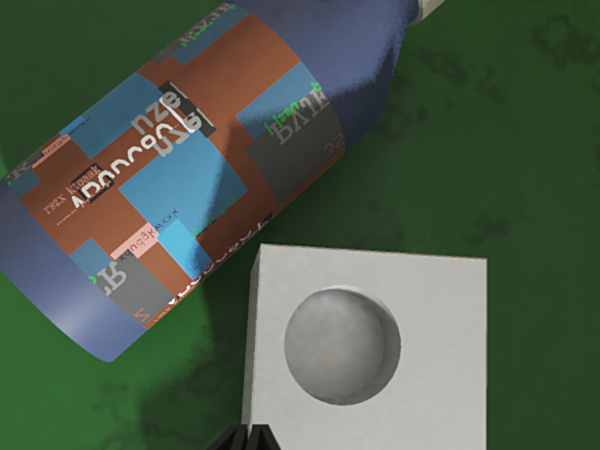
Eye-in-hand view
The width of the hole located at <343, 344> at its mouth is 3.0 centimetres.
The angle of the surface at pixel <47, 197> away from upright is 71 deg.
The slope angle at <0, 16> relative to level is 0 deg.
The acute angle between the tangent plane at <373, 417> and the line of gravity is 90 deg.
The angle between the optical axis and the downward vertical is 11 deg.
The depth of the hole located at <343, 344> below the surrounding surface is 1.9 centimetres.
